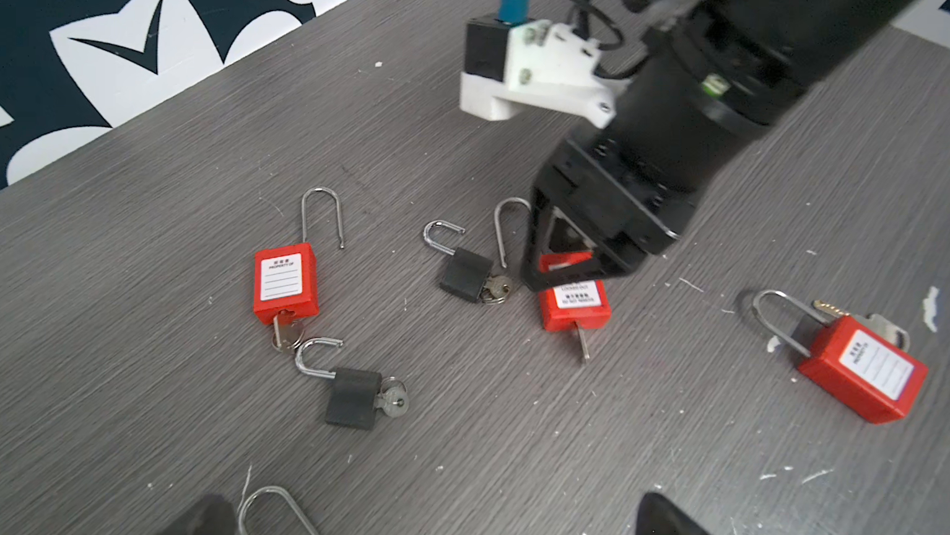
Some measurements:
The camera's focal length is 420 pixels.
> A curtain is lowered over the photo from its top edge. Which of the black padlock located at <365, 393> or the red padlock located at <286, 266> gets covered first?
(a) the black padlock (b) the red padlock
(b) the red padlock
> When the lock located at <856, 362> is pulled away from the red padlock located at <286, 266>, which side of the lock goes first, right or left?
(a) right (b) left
(a) right
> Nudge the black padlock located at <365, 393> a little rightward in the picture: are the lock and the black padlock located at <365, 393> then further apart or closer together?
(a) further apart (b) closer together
(b) closer together
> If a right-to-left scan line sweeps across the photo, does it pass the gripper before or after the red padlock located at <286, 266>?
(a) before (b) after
(a) before
